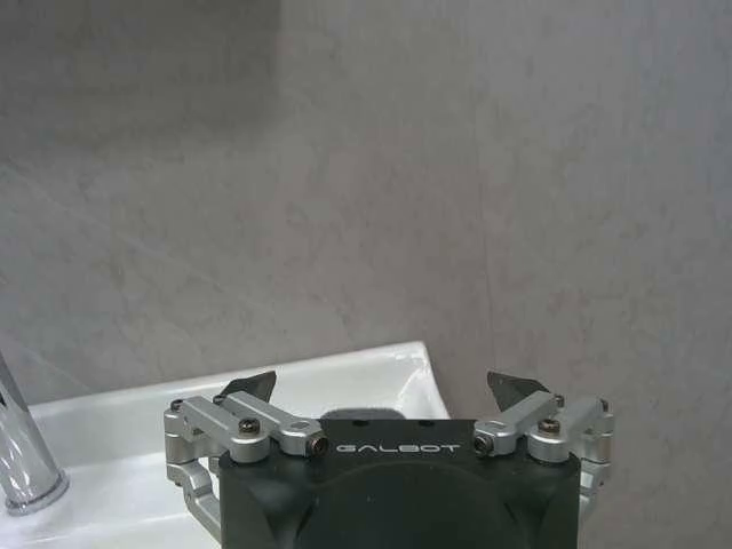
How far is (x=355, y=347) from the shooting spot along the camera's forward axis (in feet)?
1.613

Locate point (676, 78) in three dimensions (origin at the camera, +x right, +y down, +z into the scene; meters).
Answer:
(0.323, -0.205, 0.450)

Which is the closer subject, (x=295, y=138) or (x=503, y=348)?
(x=295, y=138)

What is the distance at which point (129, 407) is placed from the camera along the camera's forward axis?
18.34 inches

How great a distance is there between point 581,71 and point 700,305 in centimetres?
31.1

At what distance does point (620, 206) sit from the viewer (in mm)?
479

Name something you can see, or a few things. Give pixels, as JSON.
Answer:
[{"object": "towel", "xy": [364, 413]}]

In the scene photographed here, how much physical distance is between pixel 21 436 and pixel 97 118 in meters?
0.304

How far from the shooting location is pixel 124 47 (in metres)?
0.399

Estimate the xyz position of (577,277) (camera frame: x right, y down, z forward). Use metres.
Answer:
(0.242, -0.001, 0.495)

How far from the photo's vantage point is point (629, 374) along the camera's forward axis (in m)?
0.534

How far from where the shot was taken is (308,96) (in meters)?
0.423

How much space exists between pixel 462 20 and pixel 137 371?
48.7 centimetres

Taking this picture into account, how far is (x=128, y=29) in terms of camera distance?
39.6cm

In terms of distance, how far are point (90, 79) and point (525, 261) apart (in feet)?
1.523

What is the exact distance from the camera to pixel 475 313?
495 mm

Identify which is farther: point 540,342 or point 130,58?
point 540,342
